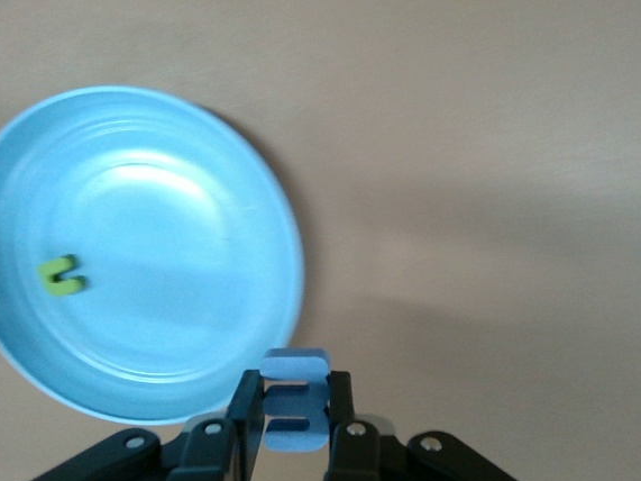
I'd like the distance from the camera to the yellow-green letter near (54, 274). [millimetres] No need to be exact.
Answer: Roughly 267 millimeters.
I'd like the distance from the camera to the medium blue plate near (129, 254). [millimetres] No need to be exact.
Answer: Roughly 267 millimeters.
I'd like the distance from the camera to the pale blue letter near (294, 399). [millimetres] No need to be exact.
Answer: Roughly 149 millimeters.
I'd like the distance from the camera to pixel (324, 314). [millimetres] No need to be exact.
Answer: Roughly 270 millimeters.
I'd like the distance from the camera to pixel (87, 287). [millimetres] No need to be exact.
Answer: Roughly 272 millimeters.
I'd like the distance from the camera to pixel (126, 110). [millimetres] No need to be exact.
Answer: Roughly 241 millimeters.
